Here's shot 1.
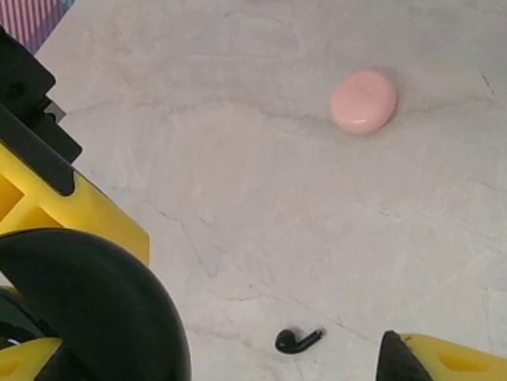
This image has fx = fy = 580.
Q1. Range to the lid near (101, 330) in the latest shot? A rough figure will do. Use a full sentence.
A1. The z-distance from the camera to the lid near (101, 330) in the latest shot is 0.09 m.

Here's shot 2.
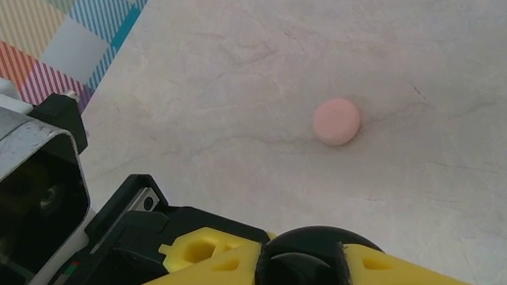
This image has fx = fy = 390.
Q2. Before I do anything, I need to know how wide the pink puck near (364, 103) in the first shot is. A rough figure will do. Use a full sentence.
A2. To grasp the pink puck near (364, 103) in the first shot, the gripper must open about 0.05 m.

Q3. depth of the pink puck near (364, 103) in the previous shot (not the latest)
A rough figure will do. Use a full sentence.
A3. The camera depth at the pink puck near (364, 103) in the previous shot (not the latest) is 0.42 m.

